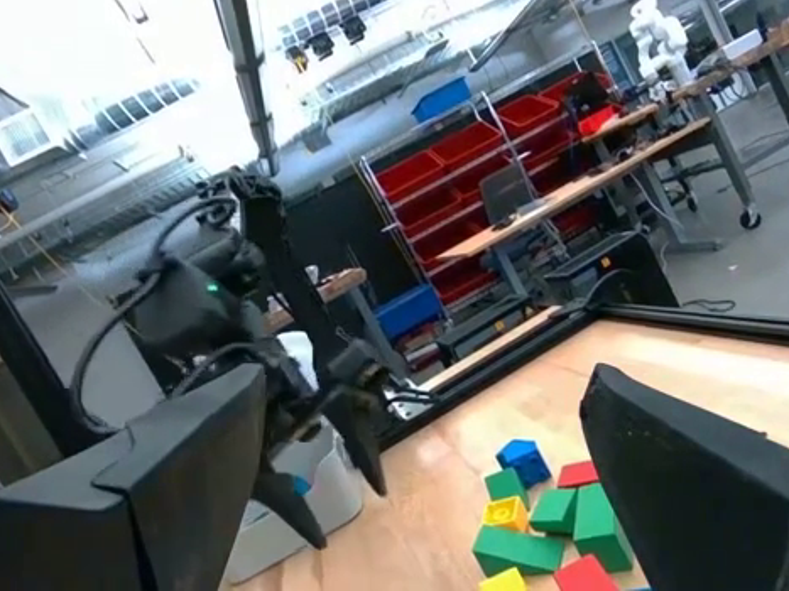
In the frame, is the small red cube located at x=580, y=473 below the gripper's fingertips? Yes.
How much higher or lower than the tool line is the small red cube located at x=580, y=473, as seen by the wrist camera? Shift 9.8 inches down to line up.
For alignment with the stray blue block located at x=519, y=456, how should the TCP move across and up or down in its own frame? To center the stray blue block located at x=519, y=456 on the tool axis, the gripper moves 4.7 inches right and 10.5 inches down.
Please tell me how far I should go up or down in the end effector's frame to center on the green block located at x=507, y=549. For the arm to point straight at the green block located at x=507, y=549, its up/down shift in gripper coordinates is 11.0 inches down.
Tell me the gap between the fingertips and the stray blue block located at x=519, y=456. Around 17.1 inches to the stray blue block located at x=519, y=456.
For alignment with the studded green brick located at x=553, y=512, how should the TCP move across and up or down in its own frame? To line the gripper up with the studded green brick located at x=553, y=512 in its own frame, it should move 5.0 inches right and 10.2 inches down.
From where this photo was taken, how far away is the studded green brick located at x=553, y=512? 16.8 inches.
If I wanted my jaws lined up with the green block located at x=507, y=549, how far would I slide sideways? 3.5 inches right or so.
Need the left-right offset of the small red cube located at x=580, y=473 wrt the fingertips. My estimate is 6.2 inches right.
